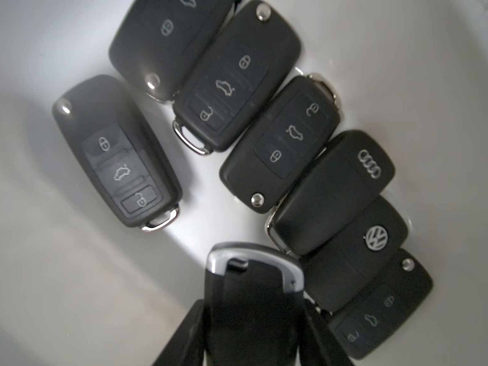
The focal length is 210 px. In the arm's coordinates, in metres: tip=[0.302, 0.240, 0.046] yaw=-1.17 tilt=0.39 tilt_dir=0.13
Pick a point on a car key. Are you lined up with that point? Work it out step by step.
Car key: pixel (253, 278)
Where the gripper would land: (252, 311)
Error right in the image ≈ -0.001 m
Error up in the image ≈ 0.019 m
Image right, in the arm's axes = (cos(yaw), sin(yaw)) = (cos(-1.17), sin(-1.17)) = (0.390, -0.921)
Image up, in the arm's axes = (-sin(yaw), cos(yaw)) = (0.921, 0.390)
Move = error right × image right + error up × image up = -0.001 × (0.390, -0.921) + 0.019 × (0.921, 0.390) = (0.017, 0.008) m
New position = tip + move = (0.302, 0.240) + (0.017, 0.008) = (0.319, 0.248) m
Length of the move = √(0.017² + 0.008²) = 0.019 m
Lined up (within 0.02 m)? 0.019 < 0.02, so yes
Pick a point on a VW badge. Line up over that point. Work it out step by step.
VW badge: pixel (376, 238)
Where the gripper would land: (252, 311)
Error right in the image ≈ 0.066 m
Error up in the image ≈ 0.026 m
Image right, in the arm's axes = (cos(yaw), sin(yaw)) = (cos(-1.17), sin(-1.17)) = (0.390, -0.921)
Image up, in the arm's axes = (-sin(yaw), cos(yaw)) = (0.921, 0.390)
Move = error right × image right + error up × image up = 0.066 × (0.390, -0.921) + 0.026 × (0.921, 0.390) = (0.050, -0.051) m
New position = tip + move = (0.302, 0.240) + (0.050, -0.051) = (0.352, 0.189) m
Length of the move = √(0.050² + (-0.051)²) = 0.071 m
Already lined up (within 0.02 m)? 0.071 ≥ 0.02, so no
